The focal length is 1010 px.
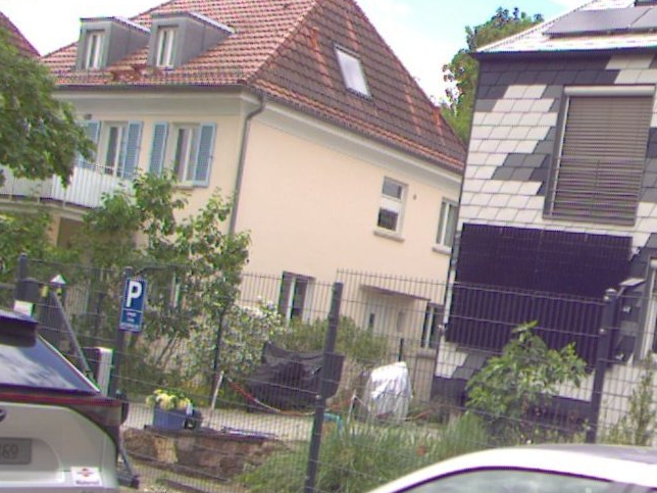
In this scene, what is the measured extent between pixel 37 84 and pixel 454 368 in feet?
29.6

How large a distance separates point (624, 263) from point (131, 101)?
1457 cm

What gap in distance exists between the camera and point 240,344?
67.9 ft

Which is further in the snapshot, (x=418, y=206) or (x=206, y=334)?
(x=418, y=206)

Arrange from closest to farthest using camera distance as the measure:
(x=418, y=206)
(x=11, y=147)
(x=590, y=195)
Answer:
(x=590, y=195) → (x=11, y=147) → (x=418, y=206)

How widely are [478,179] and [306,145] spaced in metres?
7.55

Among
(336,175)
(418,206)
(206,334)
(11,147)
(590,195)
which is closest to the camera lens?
(590,195)

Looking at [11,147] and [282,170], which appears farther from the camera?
[282,170]

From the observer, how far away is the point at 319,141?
25620 mm

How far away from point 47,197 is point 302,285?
6832 millimetres

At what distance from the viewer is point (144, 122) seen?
2658 cm

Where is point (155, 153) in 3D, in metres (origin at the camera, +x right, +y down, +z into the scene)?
(-3.86, -2.01, 26.03)

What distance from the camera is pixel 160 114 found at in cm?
2617

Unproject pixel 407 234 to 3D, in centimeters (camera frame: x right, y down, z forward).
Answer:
(216, -34, 2794)

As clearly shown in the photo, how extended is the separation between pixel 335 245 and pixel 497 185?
847 centimetres

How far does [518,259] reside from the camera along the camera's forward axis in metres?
17.6

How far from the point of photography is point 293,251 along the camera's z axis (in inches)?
995

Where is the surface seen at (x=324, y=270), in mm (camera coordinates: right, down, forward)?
(-26, 593, 25964)

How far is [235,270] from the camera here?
20132 millimetres

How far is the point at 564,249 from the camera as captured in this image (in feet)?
55.1

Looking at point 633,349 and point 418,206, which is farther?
point 418,206

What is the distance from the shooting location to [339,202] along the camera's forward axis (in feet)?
86.0

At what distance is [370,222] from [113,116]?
21.6 ft
